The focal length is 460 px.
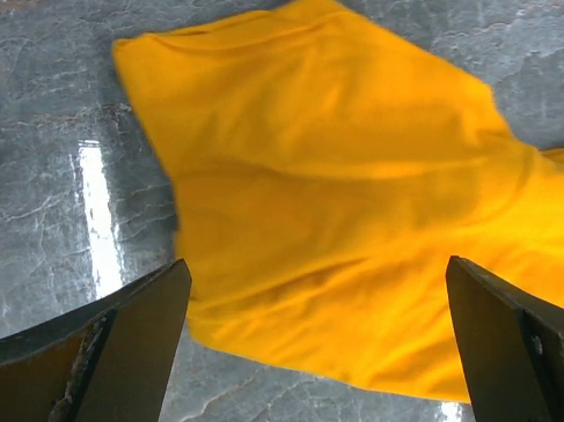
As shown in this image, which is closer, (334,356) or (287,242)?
(287,242)

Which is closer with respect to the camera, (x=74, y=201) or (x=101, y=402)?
(x=101, y=402)

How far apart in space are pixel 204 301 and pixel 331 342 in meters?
0.064

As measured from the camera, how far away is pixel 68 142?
183mm

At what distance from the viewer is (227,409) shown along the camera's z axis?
0.225 meters

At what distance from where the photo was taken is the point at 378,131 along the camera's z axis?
7.79 inches

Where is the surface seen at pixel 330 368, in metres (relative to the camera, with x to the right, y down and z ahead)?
(0.024, 0.077, 0.219)

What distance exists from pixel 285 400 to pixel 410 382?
6.5 cm

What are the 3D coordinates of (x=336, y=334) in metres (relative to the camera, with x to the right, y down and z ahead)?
(0.026, 0.058, 0.212)

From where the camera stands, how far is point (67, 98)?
17.9cm

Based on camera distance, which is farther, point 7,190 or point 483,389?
point 7,190

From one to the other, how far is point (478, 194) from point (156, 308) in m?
0.148

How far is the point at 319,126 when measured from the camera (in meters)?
0.193

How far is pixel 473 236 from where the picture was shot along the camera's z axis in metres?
0.212

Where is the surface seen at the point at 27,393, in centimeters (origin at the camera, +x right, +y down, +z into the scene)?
(-3.9, 2.8, 7.2)

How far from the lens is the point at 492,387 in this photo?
10.7 centimetres

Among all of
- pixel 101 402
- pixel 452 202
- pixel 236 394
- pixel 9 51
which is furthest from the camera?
pixel 236 394

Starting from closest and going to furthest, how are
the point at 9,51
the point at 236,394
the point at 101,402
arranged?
the point at 101,402, the point at 9,51, the point at 236,394

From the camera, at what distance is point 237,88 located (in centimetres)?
18.5

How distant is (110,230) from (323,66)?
11.2 cm

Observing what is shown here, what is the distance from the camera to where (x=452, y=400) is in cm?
23.8

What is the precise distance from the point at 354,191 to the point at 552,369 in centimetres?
12.7

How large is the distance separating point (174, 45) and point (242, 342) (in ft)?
0.424
